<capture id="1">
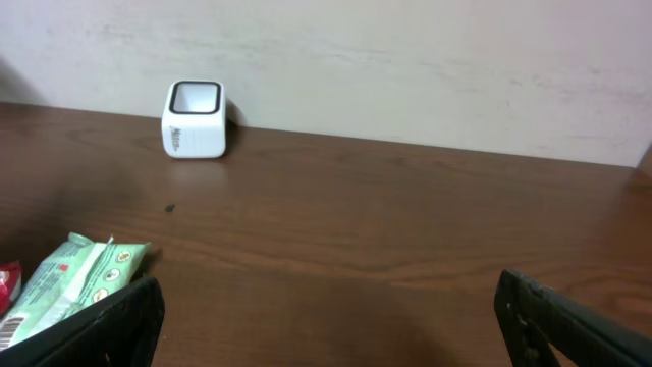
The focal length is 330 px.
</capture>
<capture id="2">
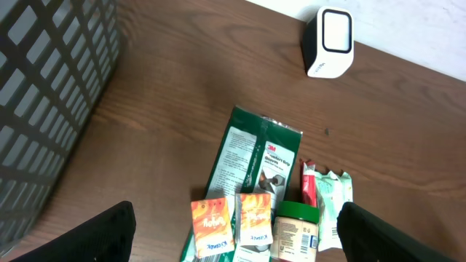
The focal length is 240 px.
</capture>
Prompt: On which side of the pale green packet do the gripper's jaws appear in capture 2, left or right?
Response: left

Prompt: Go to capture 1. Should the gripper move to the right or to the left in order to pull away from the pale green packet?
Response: right

